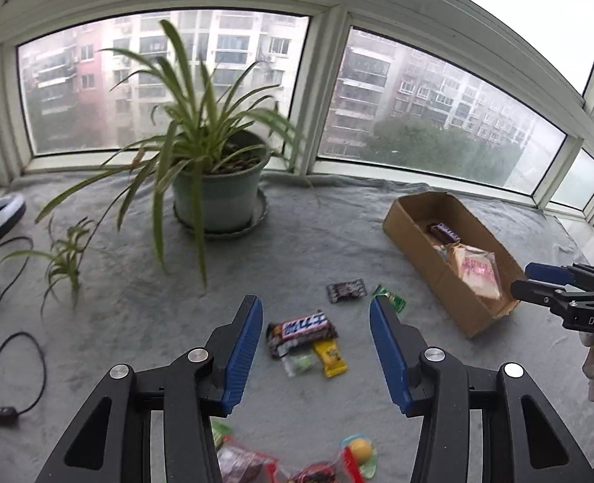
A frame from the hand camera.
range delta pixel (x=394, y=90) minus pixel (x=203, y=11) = 14.7 cm
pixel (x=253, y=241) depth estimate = 40.1 cm
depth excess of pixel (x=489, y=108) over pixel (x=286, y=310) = 16.3 cm
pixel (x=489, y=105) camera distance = 48.8 cm
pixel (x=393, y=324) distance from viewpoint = 9.2 cm
